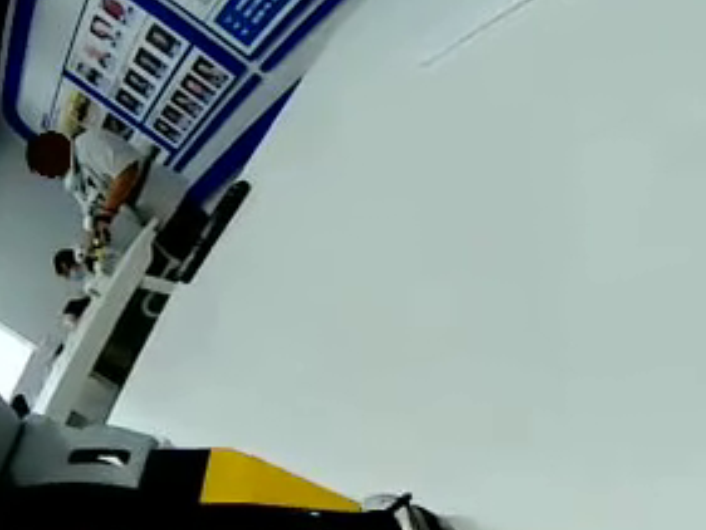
**Give the depth of the surface at [224, 31] relative to the camera.**
264.1 cm

**What's the distance to the surface at [260, 465] from the camera position?**
14.8 cm

**Please compute the straight-line distance between the surface at [260, 465] and the surface at [275, 222].**
35.6 cm

**Who is nearer to the camera, the surface at [310, 440] or the surface at [91, 66]?**
The surface at [310, 440]

**Need depth of the surface at [275, 222] from the camera.**
48.8 cm

**Say the depth of the surface at [704, 257].**
12.6 cm

**What distance is the surface at [636, 59] from the camera at?**
20.2 cm

